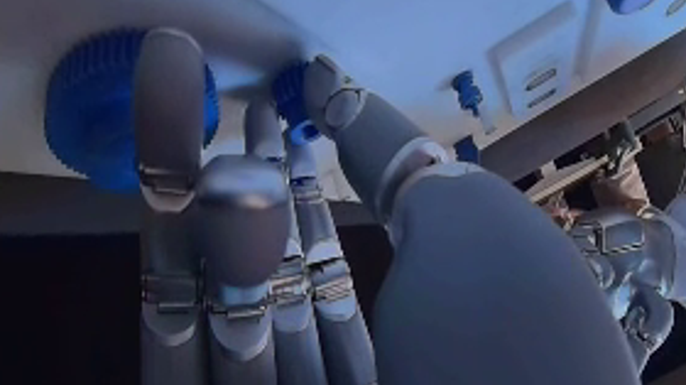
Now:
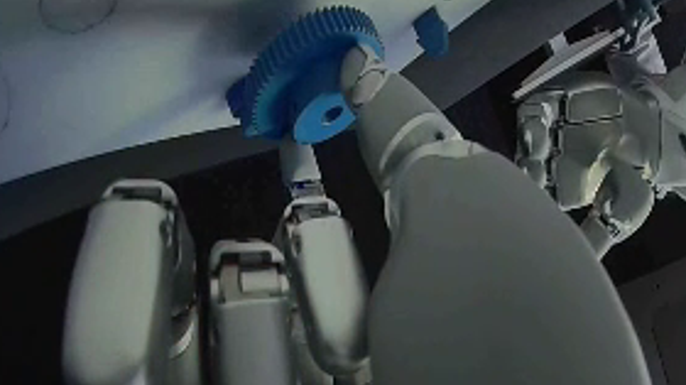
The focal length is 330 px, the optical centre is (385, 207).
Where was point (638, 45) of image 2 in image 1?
[621, 171]
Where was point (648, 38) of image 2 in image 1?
[630, 164]
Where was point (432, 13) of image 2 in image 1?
[469, 140]
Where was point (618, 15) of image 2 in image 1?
[604, 145]
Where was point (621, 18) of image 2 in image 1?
[606, 147]
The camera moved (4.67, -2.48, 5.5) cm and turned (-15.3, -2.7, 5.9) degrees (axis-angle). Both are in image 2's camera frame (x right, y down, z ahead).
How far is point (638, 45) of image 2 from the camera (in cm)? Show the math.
Match in image 1: (621, 171)
Lens distortion: too large to triangulate
Estimated depth ≈ 109.6 cm
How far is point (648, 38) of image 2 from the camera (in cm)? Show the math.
Match in image 1: (630, 164)
Lens distortion: too large to triangulate
Estimated depth ≈ 105.9 cm
